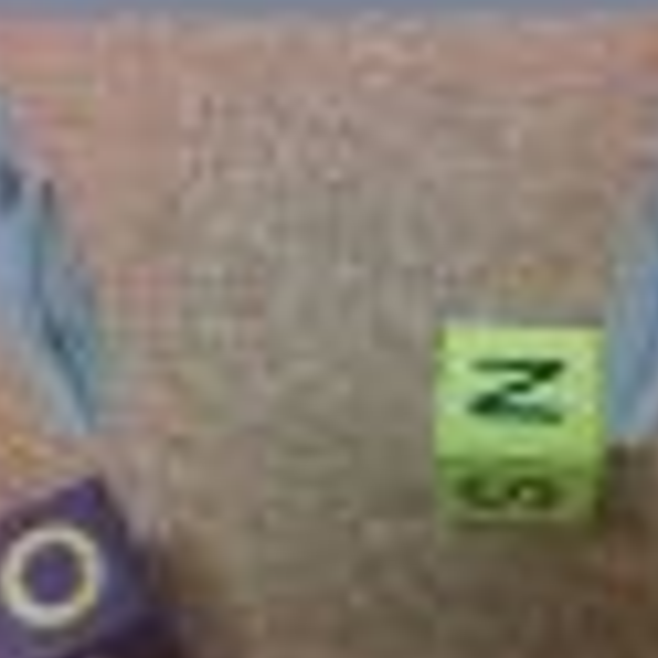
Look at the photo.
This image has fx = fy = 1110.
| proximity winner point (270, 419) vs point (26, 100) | point (270, 419) |
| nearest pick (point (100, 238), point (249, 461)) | point (249, 461) |
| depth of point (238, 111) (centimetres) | 34.9 |
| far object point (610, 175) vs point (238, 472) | point (610, 175) |
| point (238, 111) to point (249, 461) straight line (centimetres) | 12.4 |
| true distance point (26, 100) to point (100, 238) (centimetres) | 6.4 |
